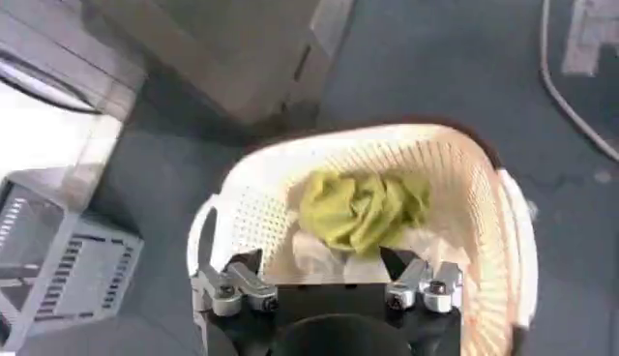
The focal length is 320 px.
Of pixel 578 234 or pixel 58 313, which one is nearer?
pixel 578 234

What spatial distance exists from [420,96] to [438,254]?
1.072 feet

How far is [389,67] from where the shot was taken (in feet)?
2.270

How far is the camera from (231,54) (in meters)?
0.501

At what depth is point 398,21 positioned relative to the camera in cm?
71.3

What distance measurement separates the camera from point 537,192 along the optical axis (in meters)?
0.497

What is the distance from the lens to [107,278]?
2.476 feet

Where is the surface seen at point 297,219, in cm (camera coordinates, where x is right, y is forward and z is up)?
(-2.4, 57.9, -6.7)

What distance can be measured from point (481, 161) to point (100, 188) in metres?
1.084

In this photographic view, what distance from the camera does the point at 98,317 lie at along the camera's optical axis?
75.7 cm

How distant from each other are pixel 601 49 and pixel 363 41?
43.4cm

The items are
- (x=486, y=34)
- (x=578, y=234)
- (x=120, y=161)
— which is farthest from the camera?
(x=120, y=161)

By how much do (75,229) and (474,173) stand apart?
753 mm

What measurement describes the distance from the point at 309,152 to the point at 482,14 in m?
0.477

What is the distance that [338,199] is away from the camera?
1.624ft

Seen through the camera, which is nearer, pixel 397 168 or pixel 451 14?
pixel 397 168

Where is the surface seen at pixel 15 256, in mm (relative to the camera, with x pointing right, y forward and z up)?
(-720, 777, -183)

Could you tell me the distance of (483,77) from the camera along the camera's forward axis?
23.21 inches

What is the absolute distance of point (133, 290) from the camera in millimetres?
802

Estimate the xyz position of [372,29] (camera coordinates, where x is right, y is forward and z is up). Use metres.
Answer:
(0.146, 0.742, 0.356)

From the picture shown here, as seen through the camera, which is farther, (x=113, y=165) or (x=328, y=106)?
(x=113, y=165)

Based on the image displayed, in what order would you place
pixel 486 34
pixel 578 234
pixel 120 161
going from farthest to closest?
1. pixel 120 161
2. pixel 486 34
3. pixel 578 234

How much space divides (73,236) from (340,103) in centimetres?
63.8
